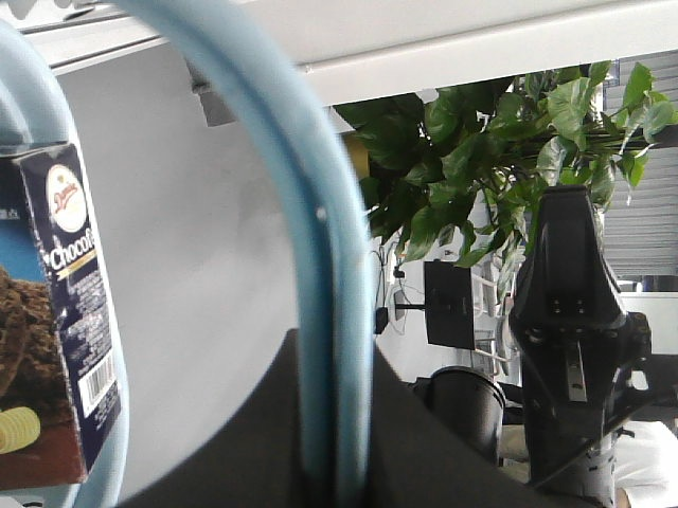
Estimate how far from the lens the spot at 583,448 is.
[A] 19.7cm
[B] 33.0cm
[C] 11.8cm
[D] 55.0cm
B
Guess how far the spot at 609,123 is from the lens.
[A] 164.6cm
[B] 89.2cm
A
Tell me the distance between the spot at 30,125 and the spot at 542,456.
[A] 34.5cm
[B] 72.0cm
A
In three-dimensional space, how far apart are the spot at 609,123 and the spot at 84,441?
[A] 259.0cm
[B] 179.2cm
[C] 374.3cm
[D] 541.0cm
B
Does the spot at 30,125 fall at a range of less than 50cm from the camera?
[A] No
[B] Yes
B
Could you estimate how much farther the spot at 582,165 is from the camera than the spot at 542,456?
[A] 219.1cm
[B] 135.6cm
B
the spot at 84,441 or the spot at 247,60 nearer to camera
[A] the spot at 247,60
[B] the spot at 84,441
A
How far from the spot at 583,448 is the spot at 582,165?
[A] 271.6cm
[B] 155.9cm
B
